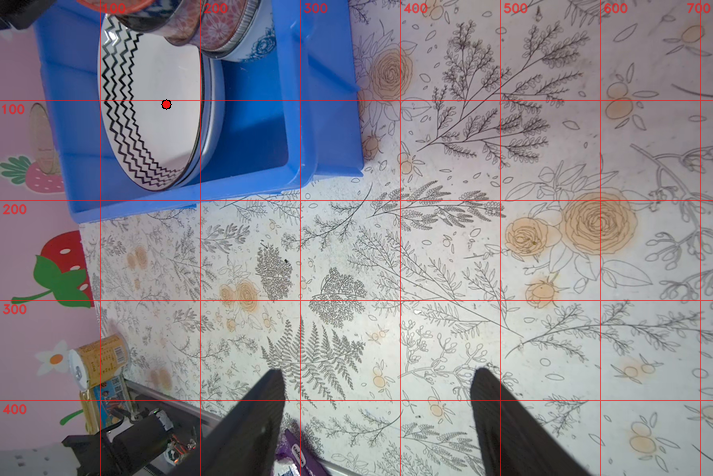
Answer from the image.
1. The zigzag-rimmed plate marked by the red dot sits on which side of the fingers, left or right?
From what I can see, left.
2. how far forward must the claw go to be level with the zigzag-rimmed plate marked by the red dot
Something like 30.3 centimetres.
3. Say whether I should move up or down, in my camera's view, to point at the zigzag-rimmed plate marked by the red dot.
Camera frame says up.
